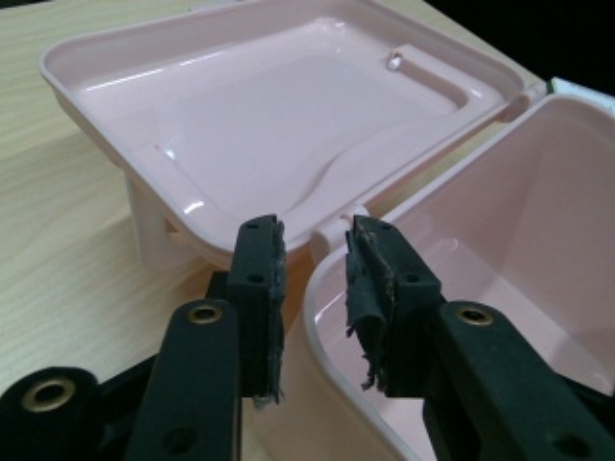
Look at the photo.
Can you see whether the open lid @ 275,106 or pixel 454,48 is farther from the camera? pixel 454,48
Can you see whether pixel 452,419 or pixel 348,436 is farther from the camera? pixel 348,436
Can you see whether pixel 592,114 or pixel 218,231 is farther from the camera? pixel 592,114
So how far is pixel 348,436 from the open lid @ 275,106, in millimeters? 164 mm
Give the depth of pixel 519,321 relative to the camera. Report lengths in millimeters. 290 mm
How far is pixel 454,48 from pixel 592,114, in millimeters? 83 mm
